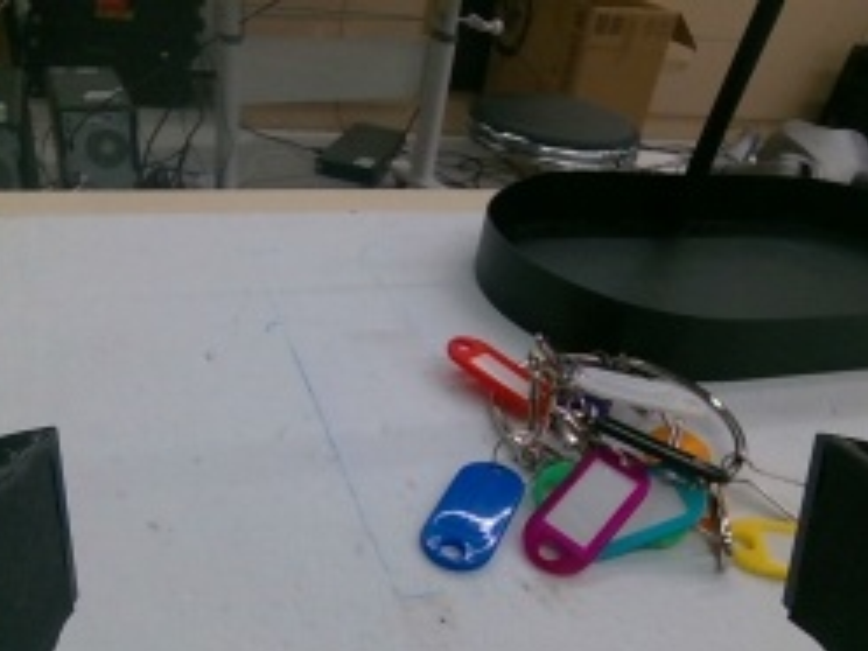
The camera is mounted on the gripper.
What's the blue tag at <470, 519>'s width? about 0.8in
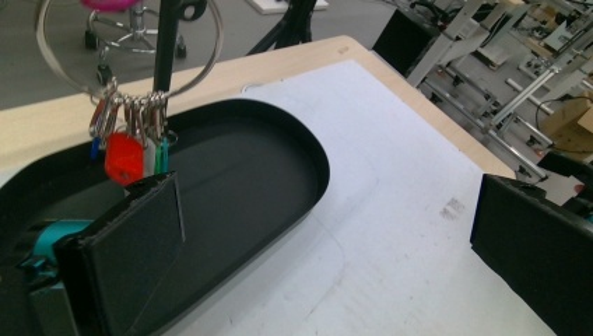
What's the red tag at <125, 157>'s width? about 0.9in
